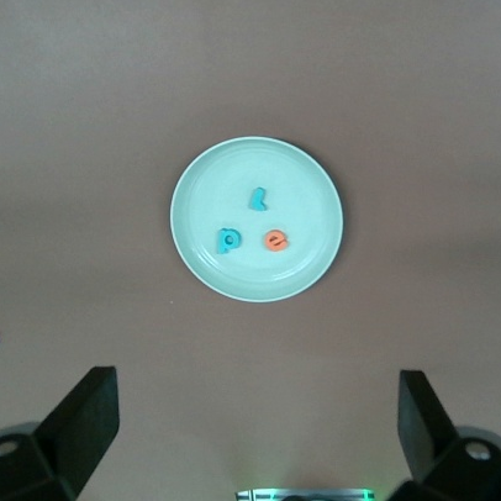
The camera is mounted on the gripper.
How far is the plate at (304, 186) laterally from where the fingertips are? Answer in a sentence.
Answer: With respect to the gripper tips, the lateral displacement of the plate is 2.6 cm right.
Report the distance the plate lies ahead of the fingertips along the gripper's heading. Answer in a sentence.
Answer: The along-axis distance from the fingertips to the plate works out to 39.7 cm.
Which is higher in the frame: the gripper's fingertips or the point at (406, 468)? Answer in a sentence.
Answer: In the frame, the gripper's fingertips appear higher than the point at (406, 468).
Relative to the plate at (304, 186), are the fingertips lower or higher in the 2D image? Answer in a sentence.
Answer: In the 2D image, the fingertips appear lower than the plate at (304, 186).
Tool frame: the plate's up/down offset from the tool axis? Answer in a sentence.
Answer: In the gripper frame, the vertical correction needed to align with the plate is 3.7 cm up.
